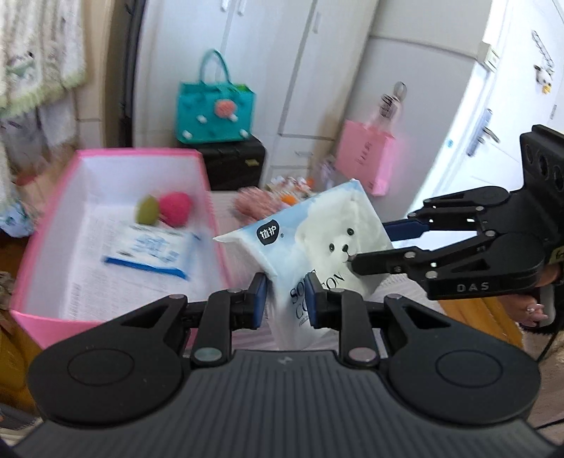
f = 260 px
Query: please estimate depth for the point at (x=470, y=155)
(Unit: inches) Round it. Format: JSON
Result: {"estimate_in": 34}
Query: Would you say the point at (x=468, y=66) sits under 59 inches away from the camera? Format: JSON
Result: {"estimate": true}
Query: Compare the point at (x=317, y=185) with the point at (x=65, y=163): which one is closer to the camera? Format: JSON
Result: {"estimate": "point at (x=65, y=163)"}
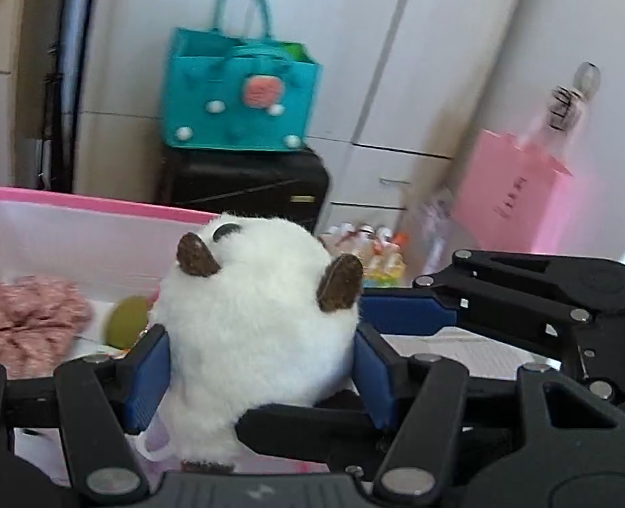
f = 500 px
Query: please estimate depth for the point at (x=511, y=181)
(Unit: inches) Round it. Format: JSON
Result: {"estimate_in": 44}
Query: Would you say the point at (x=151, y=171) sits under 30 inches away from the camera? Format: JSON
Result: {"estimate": false}
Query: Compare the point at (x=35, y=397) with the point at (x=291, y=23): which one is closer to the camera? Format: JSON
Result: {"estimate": "point at (x=35, y=397)"}
